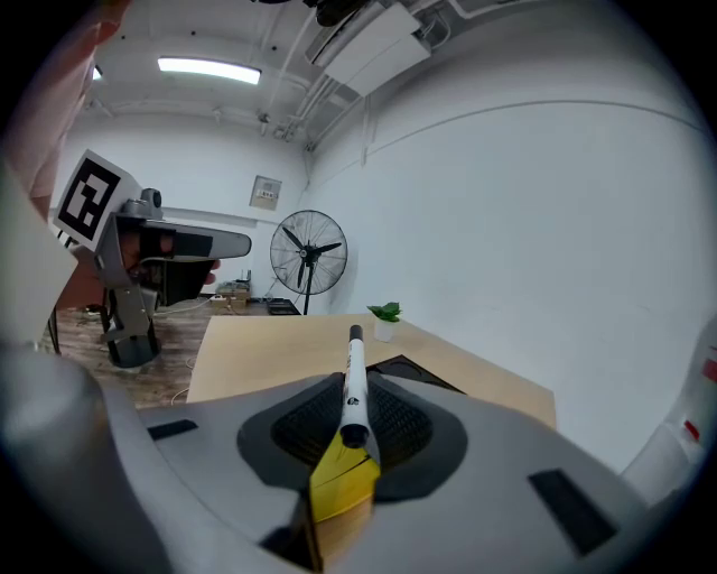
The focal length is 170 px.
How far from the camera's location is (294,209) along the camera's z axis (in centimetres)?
267.9

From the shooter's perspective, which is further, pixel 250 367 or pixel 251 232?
pixel 251 232

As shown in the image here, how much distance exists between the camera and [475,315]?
0.700m

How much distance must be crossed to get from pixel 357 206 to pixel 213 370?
153.8 centimetres

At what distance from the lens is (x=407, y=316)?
39.98 inches

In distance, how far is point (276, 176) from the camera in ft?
7.741

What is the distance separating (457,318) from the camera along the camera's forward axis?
30.31 inches

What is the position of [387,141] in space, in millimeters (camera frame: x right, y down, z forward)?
(249, -1292, 1194)

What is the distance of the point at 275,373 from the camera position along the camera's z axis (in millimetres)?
375

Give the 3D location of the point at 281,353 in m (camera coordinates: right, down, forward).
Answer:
(-0.228, 0.189, 0.463)

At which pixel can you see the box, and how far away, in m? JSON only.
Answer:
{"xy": [412, 373], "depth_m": 0.367}

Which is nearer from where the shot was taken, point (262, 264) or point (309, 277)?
point (309, 277)

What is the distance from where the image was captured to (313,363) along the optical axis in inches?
17.95

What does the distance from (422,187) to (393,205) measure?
24.8cm

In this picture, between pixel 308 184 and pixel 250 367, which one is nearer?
pixel 250 367

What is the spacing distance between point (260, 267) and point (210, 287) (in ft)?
3.057

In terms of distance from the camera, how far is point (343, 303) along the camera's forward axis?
5.144 ft

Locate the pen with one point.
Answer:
[355, 376]

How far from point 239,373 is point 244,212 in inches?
112.69
